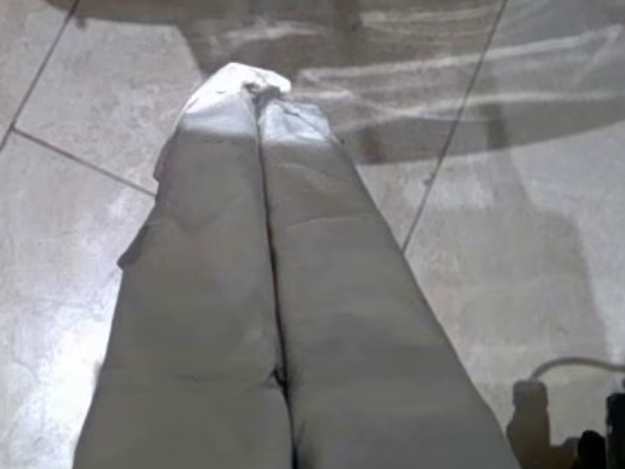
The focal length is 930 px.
what depth is pixel x=349, y=93 at
Give it in millimeters. Roughly is fine. Answer in JSON.
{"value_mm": 820}

Give an estimate of the distance between pixel x=46, y=466 and pixel x=349, y=93. Give it in millimeters. Roughly is fine. Answer in JSON.
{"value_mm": 402}

Along the viewing direction, how far away is pixel x=388, y=37, in millimeters? Roughly is fine. Answer in JSON.
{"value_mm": 829}

Find the distance between pixel x=46, y=466 and the camera. Give it in millimeters. Roughly is fine. Answer in JSON.
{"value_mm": 741}

Work out how far pixel x=239, y=23 is from the camera's viewpoint. Give it in millimeters. Roughly is fine. Answer in JSON.
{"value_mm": 820}

What's the range from the camera to pixel x=69, y=16, in millimeters? Roughly is fine. Answer in JSON.
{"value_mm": 801}

Compute the depth of pixel x=39, y=383 in camera coordinates. Give it in millimeters. Roughly is fine. Answer in JSON.
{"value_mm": 747}

how far between pixel x=239, y=23 and pixel x=97, y=183
Give it in millimeters. Roughly is fine. Answer in JSON.
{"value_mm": 190}

